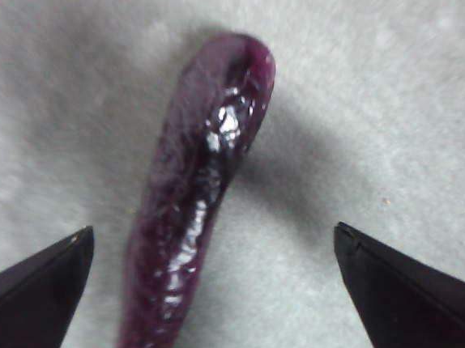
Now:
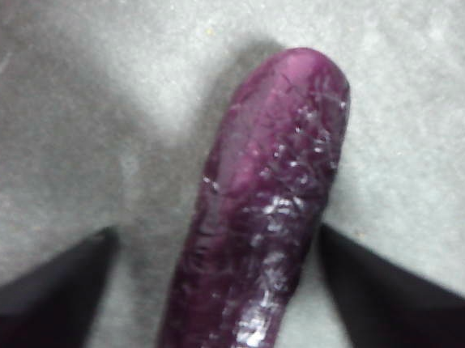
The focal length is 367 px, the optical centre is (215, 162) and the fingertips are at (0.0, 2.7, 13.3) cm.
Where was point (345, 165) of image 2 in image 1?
[369, 144]
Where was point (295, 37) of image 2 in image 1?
[315, 45]
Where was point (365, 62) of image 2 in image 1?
[379, 56]
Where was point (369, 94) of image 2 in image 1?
[386, 83]
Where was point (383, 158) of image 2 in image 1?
[404, 135]
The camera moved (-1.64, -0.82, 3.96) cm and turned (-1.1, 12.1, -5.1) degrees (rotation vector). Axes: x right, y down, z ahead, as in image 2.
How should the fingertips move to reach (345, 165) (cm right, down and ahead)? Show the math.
Same point in image 1: (369, 144)
Lens distortion: small
Corrected for the turn = (369, 144) rotated by (1.1, -12.1, 5.1) degrees = (285, 148)
Disparity in x = 285 − 345 = -60 px
Pixels from centre = 285 − 215 = 70 px
Depth = (focal length × move right − pixels from centre × move ahead) ÷ disparity = (367 × (-1.64) − 70 × 3.96) ÷ (-60) = (-601.88 − 277.2) ÷ (-60) = -879.08 ÷ (-60) = 14.7 cm
Right of the camera = (x − centre x) × depth ÷ focal length = (345 − 215) × 14.7 ÷ 367 = 5.2 cm
Down from the camera = (y − centre y) × depth ÷ focal length = (165 − 162) × 14.7 ÷ 367 = 0.1 cm
Offset = (right, down, depth) − fingertips = (5.2, 0.1, 14.7) − (0.0, 2.7, 13.3) = (5.2, -2.6, 1.4) cm
If I closed now, would that point be between the fingertips? no
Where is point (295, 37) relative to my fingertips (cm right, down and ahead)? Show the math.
Same point in image 1: (315, 45)
Lens distortion: small
Corrected for the turn = (315, 45) rotated by (1.1, -12.1, 5.1) degrees = (245, 47)
Disparity in x = 245 − 295 = -50 px
Pixels from centre = 245 − 215 = 30 px
Depth = (focal length × move right − pixels from centre × move ahead) ÷ disparity = (367 × (-1.64) − 30 × 3.96) ÷ (-50) = (-601.88 − 118.8) ÷ (-50) = -720.68 ÷ (-50) = 14.4 cm
Right of the camera = (x − centre x) × depth ÷ focal length = (295 − 215) × 14.4 ÷ 367 = 3.1 cm
Down from the camera = (y − centre y) × depth ÷ focal length = (37 − 162) × 14.4 ÷ 367 = -4.9 cm
Offset = (right, down, depth) − fingertips = (3.1, -4.9, 14.4) − (0.0, 2.7, 13.3) = (3.1, -7.6, 1.1) cm
If I closed now, would that point be between the fingertips? no
